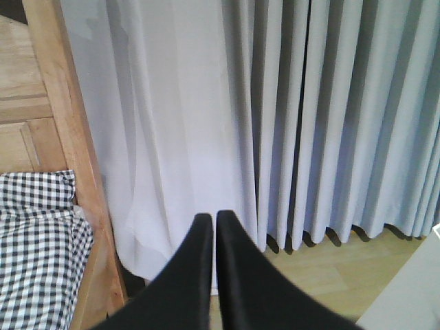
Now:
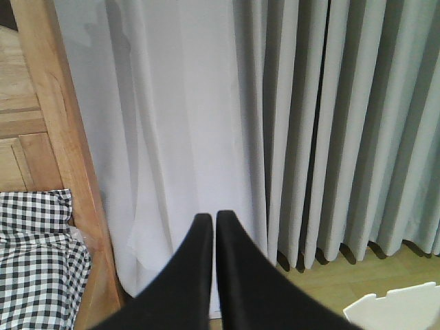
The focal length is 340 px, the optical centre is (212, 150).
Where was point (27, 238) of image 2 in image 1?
[35, 214]
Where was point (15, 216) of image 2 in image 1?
[24, 194]
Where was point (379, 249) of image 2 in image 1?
[363, 232]
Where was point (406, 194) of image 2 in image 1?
[386, 179]
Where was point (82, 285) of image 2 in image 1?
[85, 256]
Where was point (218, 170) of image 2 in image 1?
[210, 155]
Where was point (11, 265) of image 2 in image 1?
[22, 234]
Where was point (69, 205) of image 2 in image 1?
[73, 185]
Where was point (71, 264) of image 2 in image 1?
[75, 236]
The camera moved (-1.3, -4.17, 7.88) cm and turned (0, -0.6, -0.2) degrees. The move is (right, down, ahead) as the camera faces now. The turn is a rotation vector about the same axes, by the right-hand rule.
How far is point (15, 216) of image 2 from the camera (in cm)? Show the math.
In image 1: (24, 194)
Lens distortion: small
Corrected for the turn = (24, 194) rotated by (0, 0.6, 0.2) degrees = (28, 193)
Shift in y = 193 − 216 = -23 px
Pixels from centre = 193 − 150 = 43 px
Depth = (focal length × move down − pixels from centre × move ahead) / shift = (340 × (-4.17) − 43 × 7.88) / (-23) = (-1417.8 − 338.84) / (-23) = -1756.64 / (-23) = 76.4 cm
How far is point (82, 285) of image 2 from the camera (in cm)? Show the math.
In image 1: (85, 256)
Lens distortion: small
Corrected for the turn = (85, 256) rotated by (0, 0.6, 0.2) degrees = (89, 255)
Shift in y = 255 − 285 = -30 px
Pixels from centre = 255 − 150 = 105 px
Depth = (focal length × move down − pixels from centre × move ahead) / shift = (340 × (-4.17) − 105 × 7.88) / (-30) = (-1417.8 − 827.4) / (-30) = -2245.2 / (-30) = 74.8 cm
